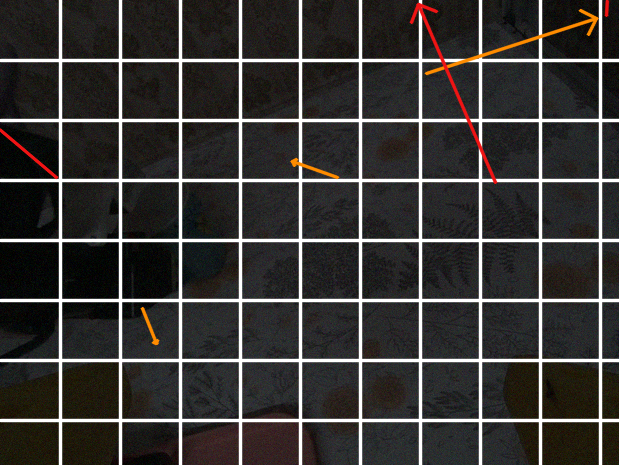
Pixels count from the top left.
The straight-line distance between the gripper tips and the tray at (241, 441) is 29.1cm.
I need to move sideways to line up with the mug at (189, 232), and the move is 12.2cm to the left.
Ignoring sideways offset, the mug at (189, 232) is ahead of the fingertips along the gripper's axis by 27.3cm.
